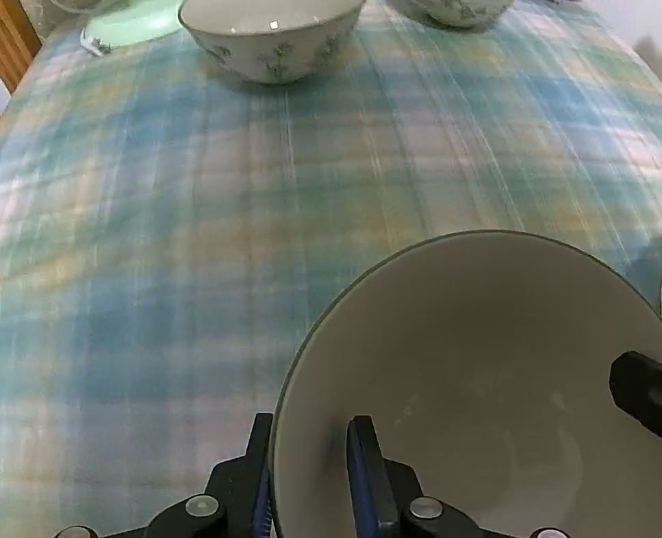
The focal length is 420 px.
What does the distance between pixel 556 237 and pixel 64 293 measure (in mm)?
290

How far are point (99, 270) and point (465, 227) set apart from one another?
0.209 meters

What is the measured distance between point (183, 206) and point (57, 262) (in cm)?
8.7

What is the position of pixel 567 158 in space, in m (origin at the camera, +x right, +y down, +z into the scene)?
(0.168, -0.082, 0.260)

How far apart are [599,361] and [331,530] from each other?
98mm

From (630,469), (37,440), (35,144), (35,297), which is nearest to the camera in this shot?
(630,469)

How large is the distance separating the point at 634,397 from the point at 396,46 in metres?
0.317

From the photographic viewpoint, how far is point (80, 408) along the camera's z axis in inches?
6.92

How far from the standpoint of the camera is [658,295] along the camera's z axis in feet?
0.681

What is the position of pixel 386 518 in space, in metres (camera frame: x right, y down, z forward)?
(0.011, 0.046, 0.069)

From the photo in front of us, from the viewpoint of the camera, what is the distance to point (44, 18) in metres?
0.413

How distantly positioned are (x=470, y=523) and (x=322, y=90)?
28.4cm

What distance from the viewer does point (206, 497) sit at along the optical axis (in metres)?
0.072

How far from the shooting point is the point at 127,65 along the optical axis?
322 millimetres

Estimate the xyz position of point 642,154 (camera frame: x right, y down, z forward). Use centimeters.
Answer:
(25.9, -10.3, 27.1)

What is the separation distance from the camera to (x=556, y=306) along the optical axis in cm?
12.1

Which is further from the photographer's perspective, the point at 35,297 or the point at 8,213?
the point at 8,213

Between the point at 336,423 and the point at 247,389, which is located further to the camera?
the point at 247,389

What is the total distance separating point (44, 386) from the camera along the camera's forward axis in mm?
180

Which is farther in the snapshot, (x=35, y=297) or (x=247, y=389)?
(x=35, y=297)

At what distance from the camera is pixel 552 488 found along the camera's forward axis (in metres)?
0.118

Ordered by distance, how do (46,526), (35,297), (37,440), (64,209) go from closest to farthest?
1. (46,526)
2. (37,440)
3. (35,297)
4. (64,209)

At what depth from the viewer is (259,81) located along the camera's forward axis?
265 millimetres
